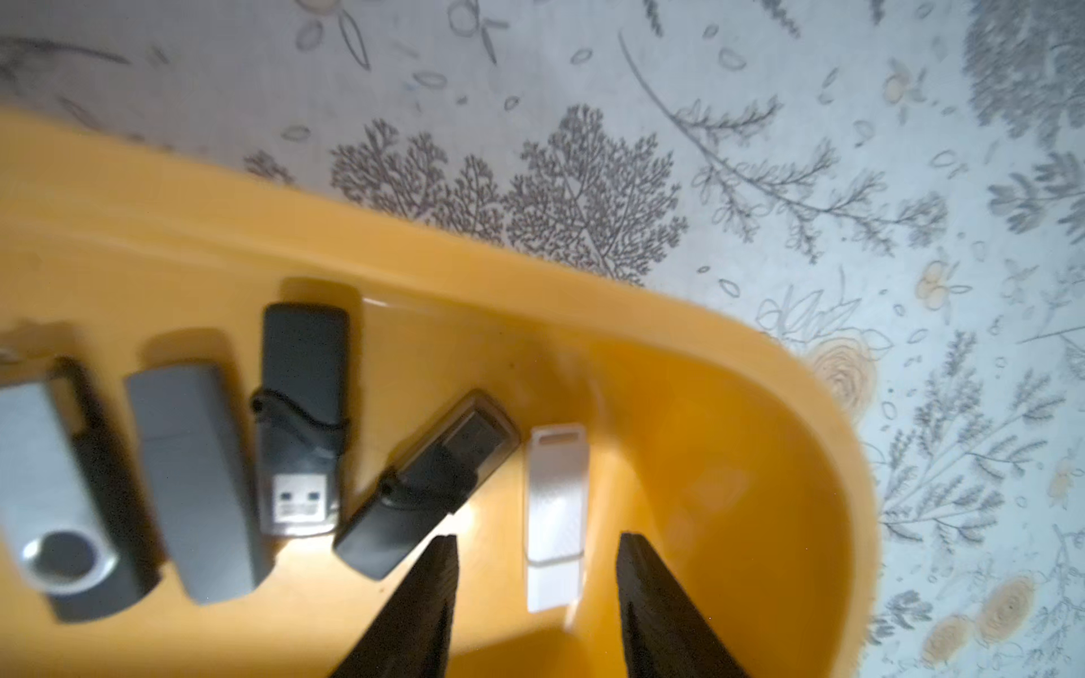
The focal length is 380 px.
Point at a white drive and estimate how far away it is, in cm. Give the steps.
Pixel: (554, 511)
Endpoints: (553, 608), (559, 425)
Size in pixels = √((559 - 553)² + (608 - 425)²) = 183 px
Actual size ≈ 5.5 cm
Depth = focal length · actual size / size in pixels = 380 · 5.5 / 183 = 11.4 cm
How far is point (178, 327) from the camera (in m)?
0.087
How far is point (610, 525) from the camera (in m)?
0.114
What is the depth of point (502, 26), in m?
0.091
